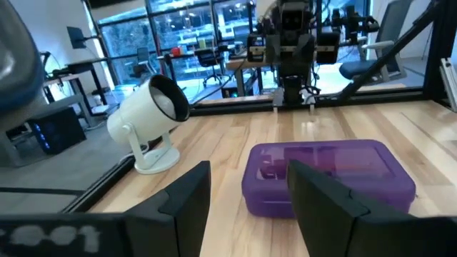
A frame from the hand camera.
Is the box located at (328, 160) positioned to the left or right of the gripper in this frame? right
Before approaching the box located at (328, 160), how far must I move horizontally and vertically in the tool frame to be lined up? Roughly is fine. right by 0.14 metres; down by 0.10 metres
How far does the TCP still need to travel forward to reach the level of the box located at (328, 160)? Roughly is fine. around 0.21 metres
